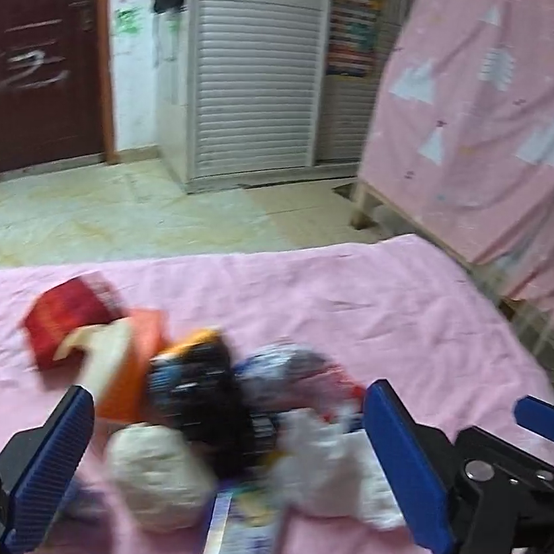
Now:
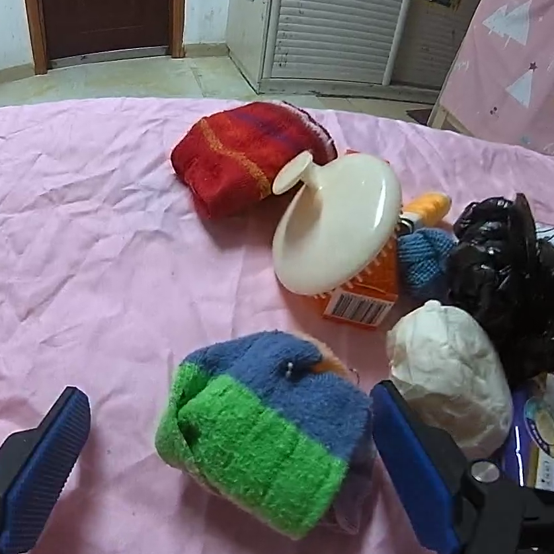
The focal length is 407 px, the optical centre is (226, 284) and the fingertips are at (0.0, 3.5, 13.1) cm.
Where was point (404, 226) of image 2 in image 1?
[153, 366]
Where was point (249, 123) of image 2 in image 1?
[65, 298]
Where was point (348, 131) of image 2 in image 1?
[161, 279]
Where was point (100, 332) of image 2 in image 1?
out of view
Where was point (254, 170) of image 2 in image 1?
[57, 339]
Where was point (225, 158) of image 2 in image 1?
[45, 330]
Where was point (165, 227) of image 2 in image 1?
[14, 377]
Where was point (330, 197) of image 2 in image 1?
[98, 353]
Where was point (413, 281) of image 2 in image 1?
[158, 405]
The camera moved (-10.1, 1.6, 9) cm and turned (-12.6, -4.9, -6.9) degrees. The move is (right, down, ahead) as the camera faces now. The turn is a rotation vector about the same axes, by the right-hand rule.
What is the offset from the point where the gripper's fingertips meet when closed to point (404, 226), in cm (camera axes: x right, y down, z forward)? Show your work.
Same point in image 1: (153, 366)
Lens distortion: too large to triangulate
Estimated depth ~ 15.9 cm
Right of the camera ~ 7.5 cm
Down from the camera ~ -2.5 cm
Offset = (right, down, depth) - fingertips = (7.5, -2.5, 15.9) - (0.0, 3.5, 13.1) = (7.5, -6.0, 2.8) cm
Between the fingers? no
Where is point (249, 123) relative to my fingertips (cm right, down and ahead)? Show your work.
Same point in image 1: (65, 298)
Lens distortion: too large to triangulate
Estimated depth ~ 19.1 cm
Right of the camera ~ 1.2 cm
Down from the camera ~ -8.0 cm
Offset = (right, down, depth) - fingertips = (1.2, -8.0, 19.1) - (0.0, 3.5, 13.1) = (1.2, -11.5, 6.0) cm
Between the fingers? no
